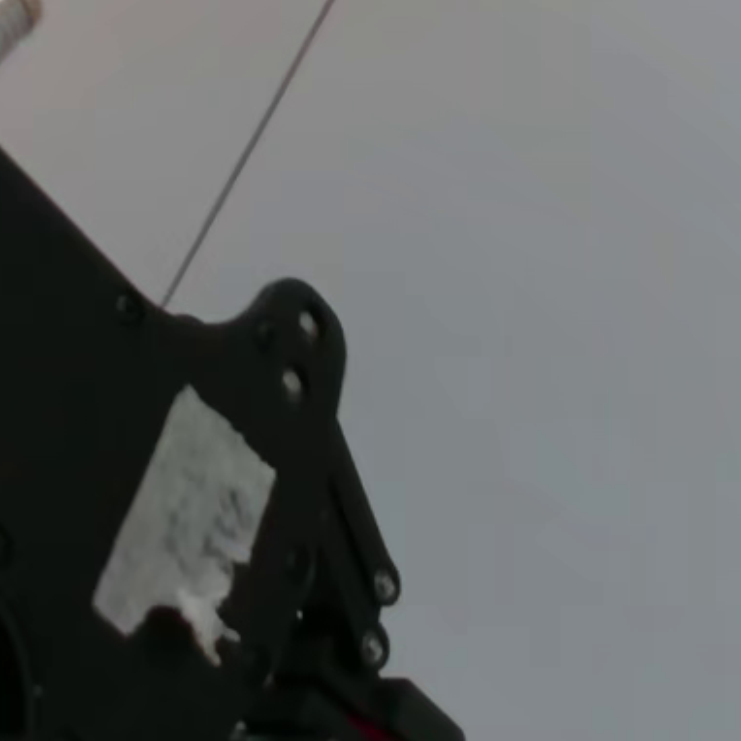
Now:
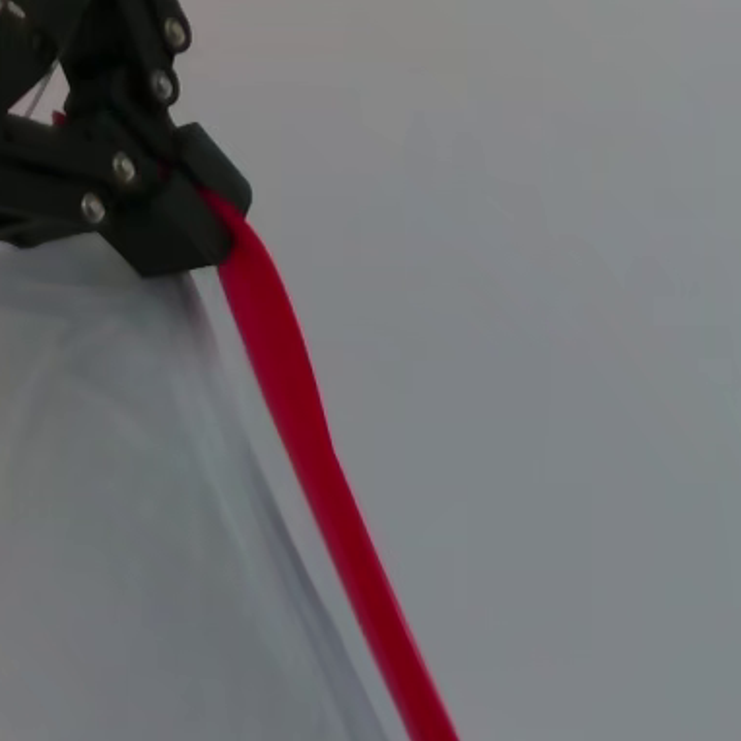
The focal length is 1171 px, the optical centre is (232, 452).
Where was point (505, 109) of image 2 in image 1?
[618, 380]
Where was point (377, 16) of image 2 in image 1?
[480, 286]
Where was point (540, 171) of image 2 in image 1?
[659, 443]
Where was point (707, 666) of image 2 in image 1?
out of view
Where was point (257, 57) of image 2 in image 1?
[360, 322]
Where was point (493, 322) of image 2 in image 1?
[622, 596]
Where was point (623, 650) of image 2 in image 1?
out of view
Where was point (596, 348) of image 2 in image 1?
[735, 627]
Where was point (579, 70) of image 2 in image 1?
[692, 345]
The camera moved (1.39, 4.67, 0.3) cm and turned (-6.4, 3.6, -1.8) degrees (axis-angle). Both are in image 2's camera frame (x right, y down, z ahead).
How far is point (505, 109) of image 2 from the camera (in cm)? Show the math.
Same point in image 1: (618, 380)
Lens distortion: small
With the camera's turn undone = (618, 380) rotated by (6.4, -3.6, 1.8) degrees = (546, 261)
Disparity in y = 261 - 109 = 152 px
Pixels from centre = 261 - 452 = -191 px
Depth = (focal length · move down - pixels from centre · move ahead) / disparity = (1171 · 4.67 - (-191) · 0.3) / 152 = (5468.57 - (-57.3)) / 152 = 5525.87 / 152 = 36.4 cm
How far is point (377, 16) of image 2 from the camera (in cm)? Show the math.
Same point in image 1: (480, 286)
Lens distortion: small
With the camera's turn undone = (480, 286) rotated by (6.4, -3.6, 1.8) degrees = (416, 159)
Disparity in y = 159 - 16 = 143 px
Pixels from centre = 159 - 452 = -293 px
Depth = (focal length · move down - pixels from centre · move ahead) / disparity = (1171 · 4.67 - (-293) · 0.3) / 143 = (5468.57 - (-87.9)) / 143 = 5556.47 / 143 = 38.9 cm
